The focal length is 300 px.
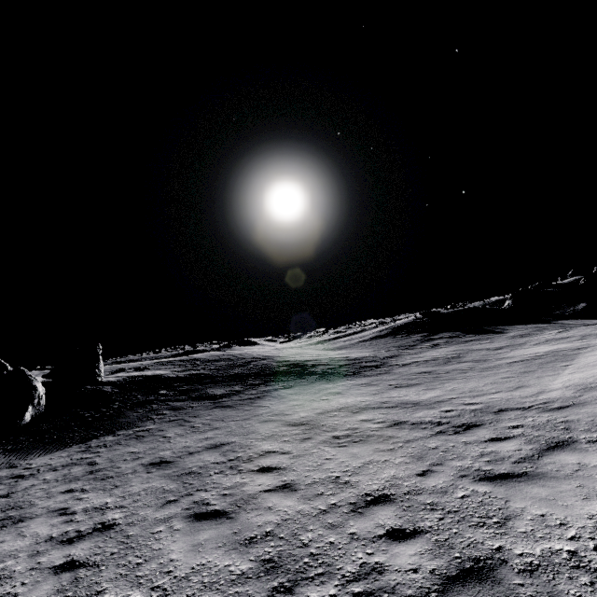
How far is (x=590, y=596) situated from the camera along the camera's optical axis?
121 inches

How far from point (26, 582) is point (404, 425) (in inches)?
353

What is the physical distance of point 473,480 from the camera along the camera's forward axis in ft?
18.6

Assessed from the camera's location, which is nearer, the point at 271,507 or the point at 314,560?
the point at 314,560

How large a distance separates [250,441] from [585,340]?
1883cm

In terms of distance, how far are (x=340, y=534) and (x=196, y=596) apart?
2.25 m

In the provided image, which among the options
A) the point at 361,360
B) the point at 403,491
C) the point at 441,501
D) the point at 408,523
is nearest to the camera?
the point at 408,523

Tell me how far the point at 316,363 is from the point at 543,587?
19825 millimetres

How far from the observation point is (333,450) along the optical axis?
27.4 ft

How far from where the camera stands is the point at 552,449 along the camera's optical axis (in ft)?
20.2

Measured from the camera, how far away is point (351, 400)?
1302cm

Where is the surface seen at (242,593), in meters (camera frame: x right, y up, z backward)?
(-0.76, -4.03, -4.07)

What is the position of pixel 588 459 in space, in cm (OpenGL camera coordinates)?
(532, -296, -548)

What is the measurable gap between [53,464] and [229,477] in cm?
823

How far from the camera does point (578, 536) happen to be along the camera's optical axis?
3.82 m

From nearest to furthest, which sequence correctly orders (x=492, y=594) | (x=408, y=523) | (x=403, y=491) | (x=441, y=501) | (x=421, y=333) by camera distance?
(x=492, y=594)
(x=408, y=523)
(x=441, y=501)
(x=403, y=491)
(x=421, y=333)

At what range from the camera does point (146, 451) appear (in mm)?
10797

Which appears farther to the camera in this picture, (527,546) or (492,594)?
(527,546)

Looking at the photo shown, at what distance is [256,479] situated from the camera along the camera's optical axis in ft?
24.2

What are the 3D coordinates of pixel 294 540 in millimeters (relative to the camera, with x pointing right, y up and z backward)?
(-70, -4017, -4953)

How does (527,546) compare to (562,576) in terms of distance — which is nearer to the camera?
(562,576)

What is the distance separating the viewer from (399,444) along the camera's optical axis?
26.0ft

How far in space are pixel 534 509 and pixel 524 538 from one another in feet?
2.41
